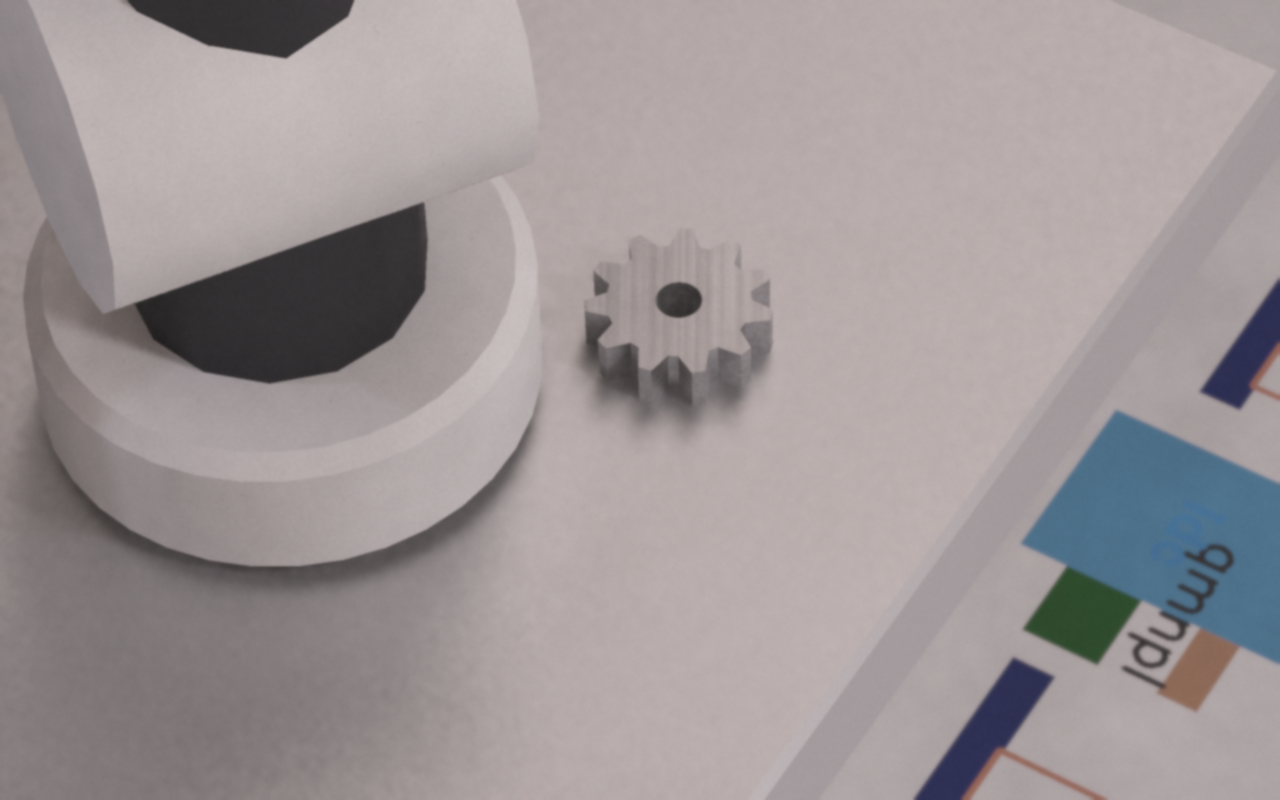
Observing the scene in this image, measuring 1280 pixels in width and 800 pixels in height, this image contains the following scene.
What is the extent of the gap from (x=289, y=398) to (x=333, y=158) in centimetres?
7.0

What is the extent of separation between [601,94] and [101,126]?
7.51 inches

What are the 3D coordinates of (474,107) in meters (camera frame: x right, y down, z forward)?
(-0.030, -0.054, 0.893)

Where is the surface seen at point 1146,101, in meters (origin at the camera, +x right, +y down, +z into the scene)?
(0.107, -0.063, 1.031)

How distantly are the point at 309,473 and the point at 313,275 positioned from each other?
1.56 inches

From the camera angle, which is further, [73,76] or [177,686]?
[177,686]

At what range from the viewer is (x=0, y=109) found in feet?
3.40

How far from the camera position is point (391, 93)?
88.3 centimetres

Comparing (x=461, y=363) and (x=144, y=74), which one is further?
(x=461, y=363)

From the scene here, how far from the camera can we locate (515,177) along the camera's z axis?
1.02 metres

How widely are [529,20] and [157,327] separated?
143 millimetres

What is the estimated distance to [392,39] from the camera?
881mm

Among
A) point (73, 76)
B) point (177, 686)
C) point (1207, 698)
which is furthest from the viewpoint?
point (1207, 698)

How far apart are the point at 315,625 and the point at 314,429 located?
41 mm

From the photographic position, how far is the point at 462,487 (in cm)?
95.8

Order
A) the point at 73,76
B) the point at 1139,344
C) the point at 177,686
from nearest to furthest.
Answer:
the point at 73,76 < the point at 177,686 < the point at 1139,344

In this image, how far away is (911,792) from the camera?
1701 millimetres

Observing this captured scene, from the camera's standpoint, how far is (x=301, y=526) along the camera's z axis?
0.94 meters

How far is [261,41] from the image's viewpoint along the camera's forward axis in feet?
2.86

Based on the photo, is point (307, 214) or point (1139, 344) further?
point (1139, 344)

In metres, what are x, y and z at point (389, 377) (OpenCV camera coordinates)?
(-0.049, -0.004, 0.943)

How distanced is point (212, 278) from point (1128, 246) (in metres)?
0.20

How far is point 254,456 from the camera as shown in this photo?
932mm
